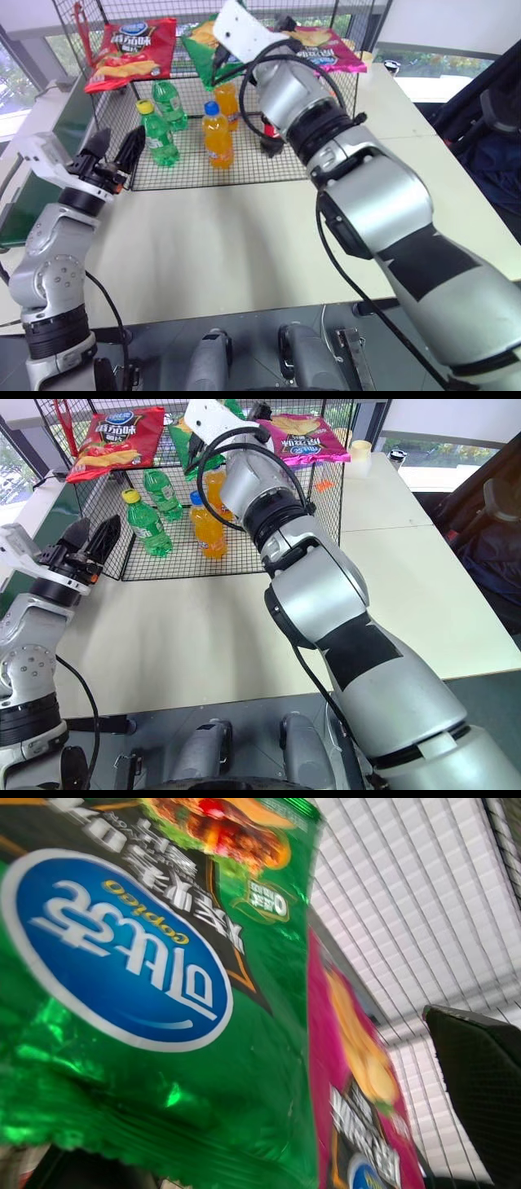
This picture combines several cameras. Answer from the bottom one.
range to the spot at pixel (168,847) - 10.1 centimetres
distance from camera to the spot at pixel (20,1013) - 5.8 centimetres
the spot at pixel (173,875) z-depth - 9.5 centimetres
